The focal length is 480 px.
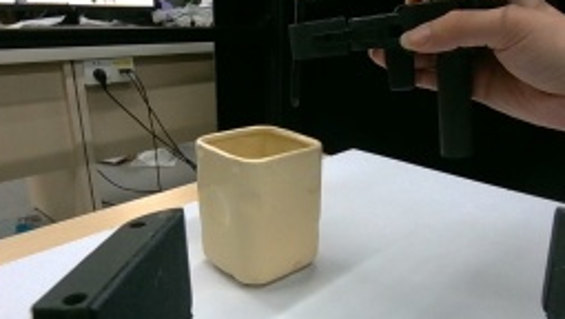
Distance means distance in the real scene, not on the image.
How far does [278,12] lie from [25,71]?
0.76 m

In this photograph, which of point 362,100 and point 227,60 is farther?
point 227,60

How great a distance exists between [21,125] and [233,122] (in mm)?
628

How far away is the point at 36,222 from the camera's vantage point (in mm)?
1935

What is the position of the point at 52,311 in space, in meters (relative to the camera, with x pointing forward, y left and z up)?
(0.066, 0.031, -0.020)

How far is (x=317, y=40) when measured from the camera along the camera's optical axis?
336 mm

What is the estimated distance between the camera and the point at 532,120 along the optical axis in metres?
0.31

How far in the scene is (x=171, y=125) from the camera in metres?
1.83

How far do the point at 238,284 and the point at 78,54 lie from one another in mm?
1348

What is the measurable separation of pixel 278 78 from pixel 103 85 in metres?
0.58

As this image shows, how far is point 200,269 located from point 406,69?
0.766 feet

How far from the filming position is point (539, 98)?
0.30m

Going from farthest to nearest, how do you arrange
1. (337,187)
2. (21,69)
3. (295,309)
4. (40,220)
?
(40,220) > (21,69) > (337,187) > (295,309)

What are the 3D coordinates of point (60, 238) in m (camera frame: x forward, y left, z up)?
(0.514, 0.227, -0.082)

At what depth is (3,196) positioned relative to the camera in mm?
2060

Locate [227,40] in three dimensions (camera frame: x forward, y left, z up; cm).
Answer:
(146.3, 15.7, 34.3)

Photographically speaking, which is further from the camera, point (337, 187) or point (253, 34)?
point (253, 34)

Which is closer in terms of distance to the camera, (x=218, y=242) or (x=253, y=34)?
(x=218, y=242)

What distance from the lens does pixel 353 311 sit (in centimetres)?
35.1

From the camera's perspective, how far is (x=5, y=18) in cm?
180.4

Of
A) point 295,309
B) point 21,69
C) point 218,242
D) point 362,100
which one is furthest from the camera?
point 21,69

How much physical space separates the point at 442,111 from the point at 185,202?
0.36m

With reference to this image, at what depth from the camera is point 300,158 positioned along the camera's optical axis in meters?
0.36
